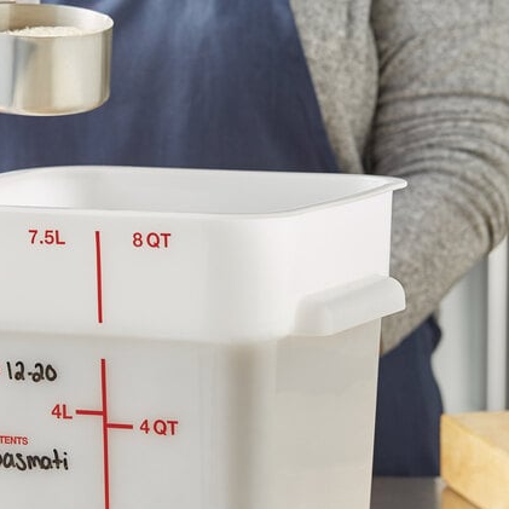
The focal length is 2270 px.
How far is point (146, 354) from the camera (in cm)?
115.7
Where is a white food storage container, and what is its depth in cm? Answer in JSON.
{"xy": [151, 395], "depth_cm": 116.3}
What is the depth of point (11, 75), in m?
1.33
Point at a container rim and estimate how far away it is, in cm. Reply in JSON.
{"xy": [100, 212], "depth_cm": 114.4}
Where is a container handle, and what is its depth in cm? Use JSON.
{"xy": [348, 306], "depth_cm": 118.4}
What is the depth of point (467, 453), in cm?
149.5
